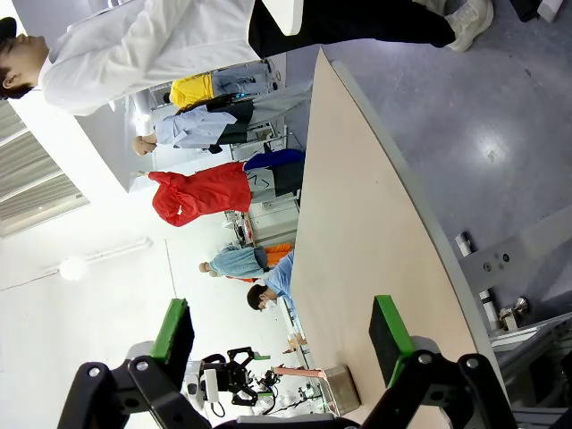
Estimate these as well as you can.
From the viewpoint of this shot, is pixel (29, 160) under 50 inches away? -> No
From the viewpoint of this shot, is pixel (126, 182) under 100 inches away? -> No
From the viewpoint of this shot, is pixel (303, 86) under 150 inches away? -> Yes
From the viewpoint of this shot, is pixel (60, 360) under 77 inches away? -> No
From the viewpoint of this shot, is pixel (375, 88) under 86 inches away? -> Yes
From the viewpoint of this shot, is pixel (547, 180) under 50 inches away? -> Yes
